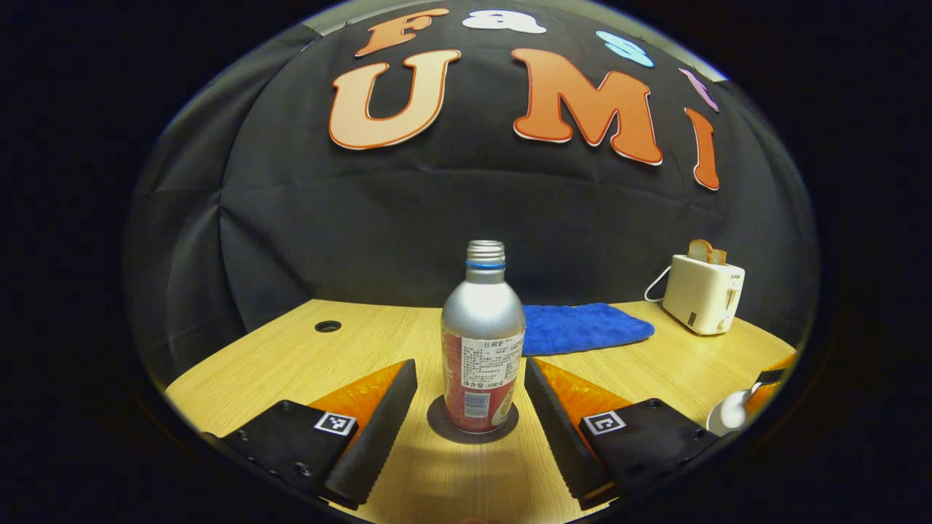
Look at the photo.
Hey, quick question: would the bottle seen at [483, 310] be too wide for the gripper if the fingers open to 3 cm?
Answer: Yes
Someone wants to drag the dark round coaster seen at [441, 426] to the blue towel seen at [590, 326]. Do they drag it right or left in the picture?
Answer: Right
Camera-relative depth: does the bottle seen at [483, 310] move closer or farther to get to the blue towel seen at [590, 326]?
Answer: Farther
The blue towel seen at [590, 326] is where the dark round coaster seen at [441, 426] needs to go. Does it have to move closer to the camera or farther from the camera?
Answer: Farther
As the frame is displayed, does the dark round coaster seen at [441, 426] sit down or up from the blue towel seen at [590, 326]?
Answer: Down
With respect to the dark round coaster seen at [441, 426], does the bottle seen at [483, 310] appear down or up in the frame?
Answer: Up
